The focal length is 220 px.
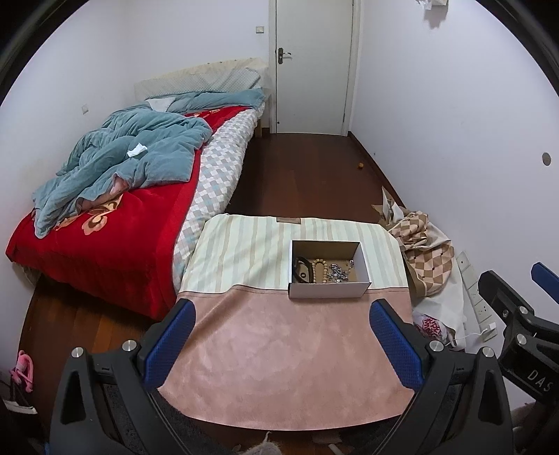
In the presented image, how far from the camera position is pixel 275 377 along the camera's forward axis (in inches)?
14.12

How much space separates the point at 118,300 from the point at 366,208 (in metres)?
1.520

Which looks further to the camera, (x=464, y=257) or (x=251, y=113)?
(x=251, y=113)

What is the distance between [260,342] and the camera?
41.0 centimetres

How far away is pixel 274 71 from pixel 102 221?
2.127 m

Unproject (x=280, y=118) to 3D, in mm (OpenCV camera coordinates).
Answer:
(-13, -1361, 2185)

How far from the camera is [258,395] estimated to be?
1.089ft

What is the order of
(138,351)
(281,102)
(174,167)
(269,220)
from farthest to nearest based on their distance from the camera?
(281,102) → (174,167) → (269,220) → (138,351)

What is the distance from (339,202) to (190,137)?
41.35 inches

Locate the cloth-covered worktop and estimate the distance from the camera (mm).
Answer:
(280,368), 373 mm

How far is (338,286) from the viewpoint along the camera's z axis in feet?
1.448

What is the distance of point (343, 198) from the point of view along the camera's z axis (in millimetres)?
1484

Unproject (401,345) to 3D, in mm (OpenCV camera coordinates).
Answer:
(52, 47, 74)

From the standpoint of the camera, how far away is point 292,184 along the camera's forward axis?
5.174 ft

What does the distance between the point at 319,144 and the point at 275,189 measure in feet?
3.233

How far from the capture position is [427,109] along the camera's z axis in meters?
0.875

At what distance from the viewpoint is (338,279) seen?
515 mm

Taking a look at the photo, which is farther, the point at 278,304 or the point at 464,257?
the point at 464,257
